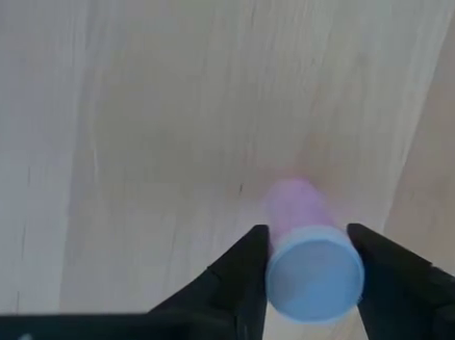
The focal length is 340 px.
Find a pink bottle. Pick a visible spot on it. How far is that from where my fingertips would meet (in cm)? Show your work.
Where the fingertips would meet: at (308, 241), depth ~ 10.9 cm
Pink bottle: at (314, 275), depth ~ 8.5 cm
Forward = object depth - fingertip depth = 8.5 - 10.9 = -2.4 cm
Right of the fingertips ~ -0.1 cm
Down from the fingertips ~ 0.4 cm
Total distance = sqrt(forward**2 + right**2 + down**2) = sqrt((-2.4)**2 + (-0.1)**2 + 0.4**2) = 2.4 cm
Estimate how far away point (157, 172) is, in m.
0.145
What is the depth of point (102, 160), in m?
0.142
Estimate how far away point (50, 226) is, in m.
0.147
